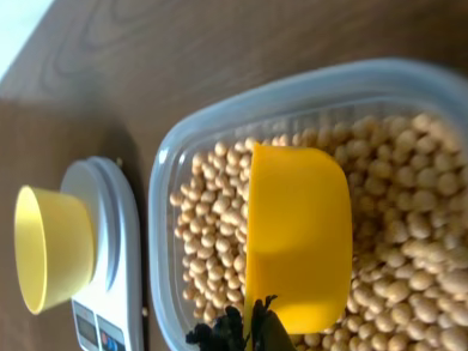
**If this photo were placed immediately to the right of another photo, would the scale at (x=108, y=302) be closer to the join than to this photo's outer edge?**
yes

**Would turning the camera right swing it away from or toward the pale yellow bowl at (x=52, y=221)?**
away from

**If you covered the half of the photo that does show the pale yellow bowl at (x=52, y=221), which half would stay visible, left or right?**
right

